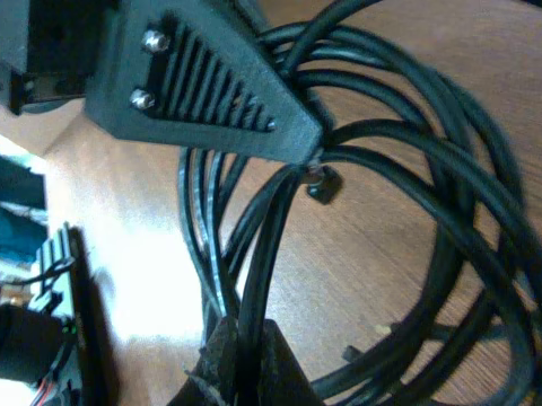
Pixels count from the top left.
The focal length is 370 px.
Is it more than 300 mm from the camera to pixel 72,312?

yes

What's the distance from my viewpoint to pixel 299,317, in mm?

approx. 258 mm

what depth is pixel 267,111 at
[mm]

approx. 121 mm

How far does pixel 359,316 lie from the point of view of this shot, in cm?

approx. 23.7 cm

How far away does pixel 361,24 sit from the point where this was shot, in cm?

approx. 38.9 cm

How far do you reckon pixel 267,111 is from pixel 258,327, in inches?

approx. 2.8 in

